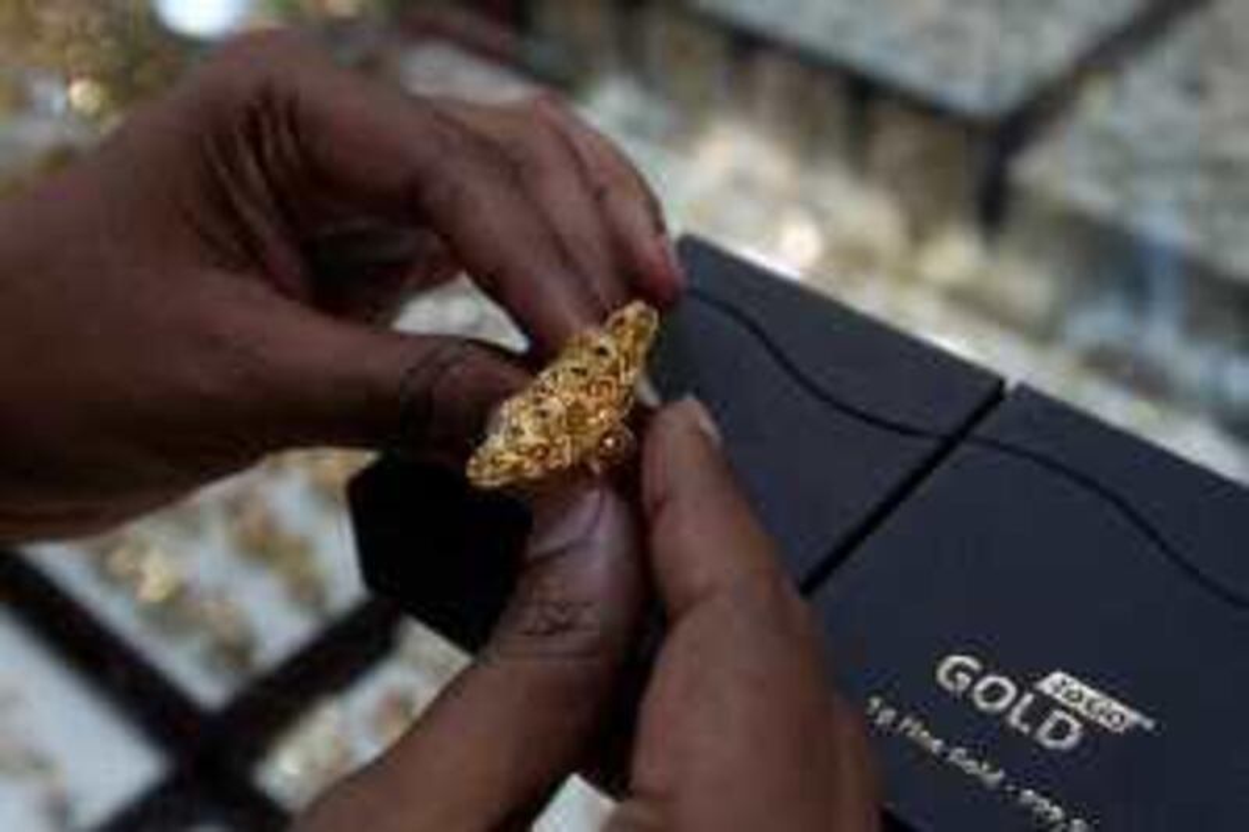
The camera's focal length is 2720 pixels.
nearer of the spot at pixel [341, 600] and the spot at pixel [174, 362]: the spot at pixel [174, 362]
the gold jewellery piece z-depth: 36.1 cm
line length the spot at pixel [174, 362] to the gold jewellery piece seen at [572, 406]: 7.5 cm
